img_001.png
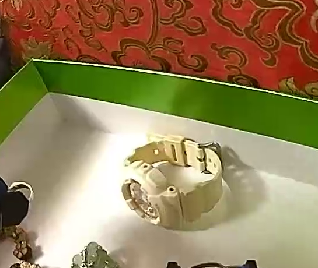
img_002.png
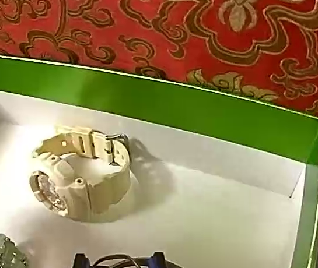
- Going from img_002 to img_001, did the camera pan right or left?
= left
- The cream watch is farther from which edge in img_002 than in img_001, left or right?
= right
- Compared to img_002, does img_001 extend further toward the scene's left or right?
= left
